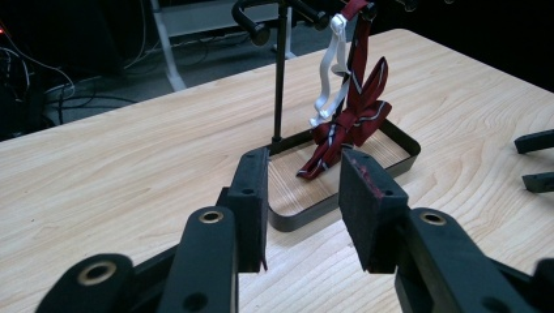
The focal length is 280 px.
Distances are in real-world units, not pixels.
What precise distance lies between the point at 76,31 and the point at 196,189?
1.45 metres

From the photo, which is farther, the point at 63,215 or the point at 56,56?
the point at 56,56

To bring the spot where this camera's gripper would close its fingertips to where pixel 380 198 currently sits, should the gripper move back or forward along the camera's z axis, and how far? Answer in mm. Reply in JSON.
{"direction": "back", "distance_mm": 41}

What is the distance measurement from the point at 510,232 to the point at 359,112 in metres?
0.20

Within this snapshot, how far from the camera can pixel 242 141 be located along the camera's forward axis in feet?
1.24

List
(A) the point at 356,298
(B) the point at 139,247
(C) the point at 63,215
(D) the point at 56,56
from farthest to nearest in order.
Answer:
(D) the point at 56,56 > (C) the point at 63,215 > (B) the point at 139,247 > (A) the point at 356,298

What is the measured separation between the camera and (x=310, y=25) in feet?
7.37

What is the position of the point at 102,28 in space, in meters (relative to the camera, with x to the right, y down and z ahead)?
(-0.780, -0.576, 1.255)

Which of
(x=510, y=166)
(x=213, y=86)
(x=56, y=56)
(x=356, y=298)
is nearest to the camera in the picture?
(x=356, y=298)

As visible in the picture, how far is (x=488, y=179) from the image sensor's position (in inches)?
13.30

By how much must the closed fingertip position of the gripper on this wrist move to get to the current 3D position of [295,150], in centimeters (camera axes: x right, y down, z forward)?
(1.4, -1.5, 24.1)

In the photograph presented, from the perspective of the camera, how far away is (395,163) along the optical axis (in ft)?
1.12

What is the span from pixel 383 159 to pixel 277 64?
178mm

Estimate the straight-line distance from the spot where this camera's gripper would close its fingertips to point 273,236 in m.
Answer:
0.18

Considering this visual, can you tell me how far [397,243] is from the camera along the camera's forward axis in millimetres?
75

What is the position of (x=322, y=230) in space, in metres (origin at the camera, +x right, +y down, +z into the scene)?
(0.046, 0.075, 0.289)

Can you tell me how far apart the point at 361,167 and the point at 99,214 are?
0.30m

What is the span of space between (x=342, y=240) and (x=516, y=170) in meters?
0.25

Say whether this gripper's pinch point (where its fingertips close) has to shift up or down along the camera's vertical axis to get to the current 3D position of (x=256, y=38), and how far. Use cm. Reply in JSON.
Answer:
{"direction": "up", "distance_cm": 8.1}

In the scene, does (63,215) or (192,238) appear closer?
(192,238)

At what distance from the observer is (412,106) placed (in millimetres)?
440

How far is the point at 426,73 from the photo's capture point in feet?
1.68

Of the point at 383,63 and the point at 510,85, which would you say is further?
the point at 510,85

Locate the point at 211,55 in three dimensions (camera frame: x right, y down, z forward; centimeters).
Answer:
(-43.8, -67.2, 187.1)

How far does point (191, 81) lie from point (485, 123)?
5.014ft

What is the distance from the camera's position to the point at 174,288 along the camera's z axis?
4.9cm

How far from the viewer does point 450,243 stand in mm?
60
